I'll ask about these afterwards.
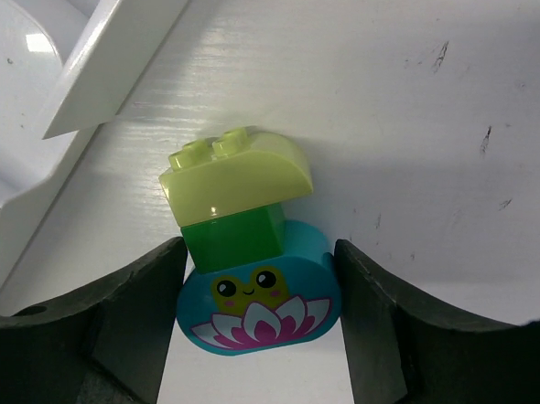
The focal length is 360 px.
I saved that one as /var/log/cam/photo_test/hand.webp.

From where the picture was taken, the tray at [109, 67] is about 10.8 cm away.
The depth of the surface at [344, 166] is 14.4 cm.
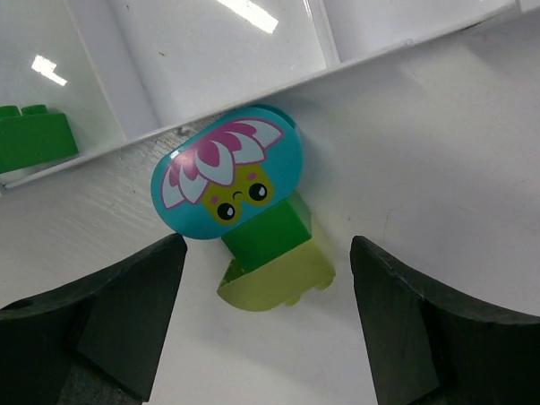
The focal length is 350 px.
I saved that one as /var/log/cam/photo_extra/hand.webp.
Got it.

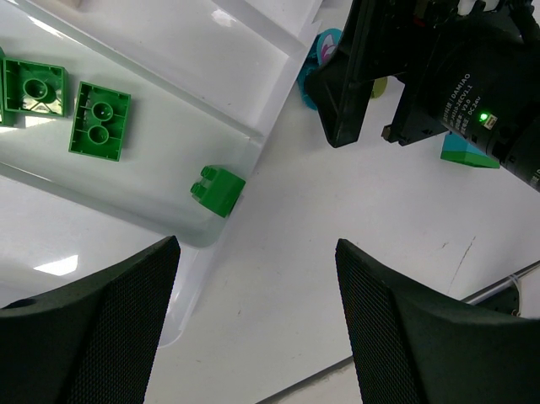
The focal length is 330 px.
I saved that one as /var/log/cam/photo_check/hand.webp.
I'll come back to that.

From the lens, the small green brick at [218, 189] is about 24.7 cm away.
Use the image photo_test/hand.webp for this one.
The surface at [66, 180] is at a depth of 15.5 cm.
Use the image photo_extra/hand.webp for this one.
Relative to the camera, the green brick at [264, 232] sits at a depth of 14.0 cm.
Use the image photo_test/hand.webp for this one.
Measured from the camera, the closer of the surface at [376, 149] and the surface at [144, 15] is the surface at [144, 15].
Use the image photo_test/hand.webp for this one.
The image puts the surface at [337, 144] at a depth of 14.1 cm.
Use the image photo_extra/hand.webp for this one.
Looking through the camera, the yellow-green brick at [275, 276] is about 14.5 cm away.
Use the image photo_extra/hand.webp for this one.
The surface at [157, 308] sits 12.1 cm from the camera.
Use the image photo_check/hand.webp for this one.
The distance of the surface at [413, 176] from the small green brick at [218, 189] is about 24.1 cm.
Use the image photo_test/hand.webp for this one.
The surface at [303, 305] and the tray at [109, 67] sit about 10.0 cm from each other.
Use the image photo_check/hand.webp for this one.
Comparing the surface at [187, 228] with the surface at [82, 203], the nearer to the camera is the surface at [82, 203].
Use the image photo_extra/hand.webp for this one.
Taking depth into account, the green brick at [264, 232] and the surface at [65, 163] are 8.7 cm apart.
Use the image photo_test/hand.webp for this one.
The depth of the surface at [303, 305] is 12.8 cm.
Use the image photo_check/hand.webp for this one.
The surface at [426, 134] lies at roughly 22.5 cm from the camera.
